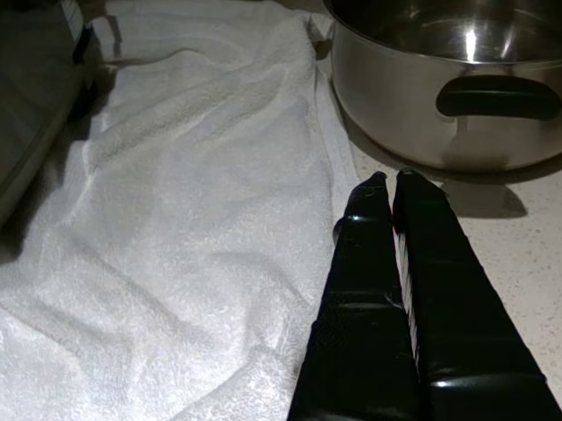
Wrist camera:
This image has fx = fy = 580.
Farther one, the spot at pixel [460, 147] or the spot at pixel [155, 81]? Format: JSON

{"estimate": "spot at pixel [155, 81]"}

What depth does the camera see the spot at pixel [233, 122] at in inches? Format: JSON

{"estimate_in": 20.8}

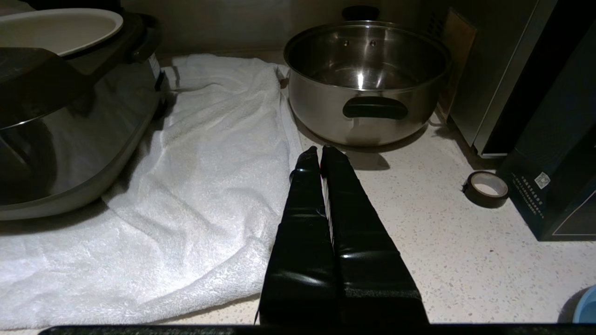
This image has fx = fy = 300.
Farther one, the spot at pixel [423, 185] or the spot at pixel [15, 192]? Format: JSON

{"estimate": "spot at pixel [423, 185]"}

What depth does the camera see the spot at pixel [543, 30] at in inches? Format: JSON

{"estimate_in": 11.8}

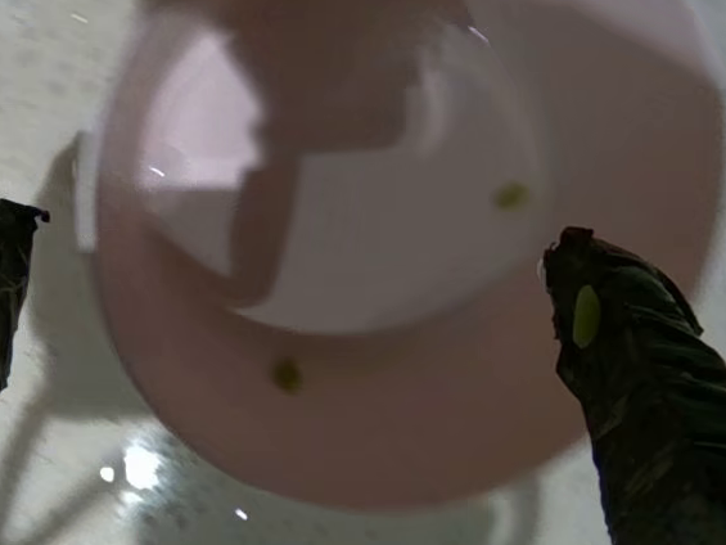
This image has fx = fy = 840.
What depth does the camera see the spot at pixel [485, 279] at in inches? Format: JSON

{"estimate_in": 7.8}

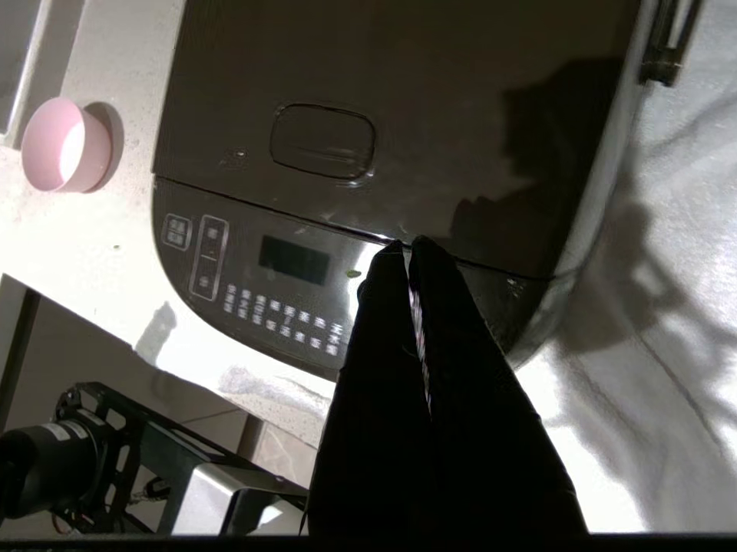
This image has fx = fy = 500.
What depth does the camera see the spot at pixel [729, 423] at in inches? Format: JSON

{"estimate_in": 12.7}

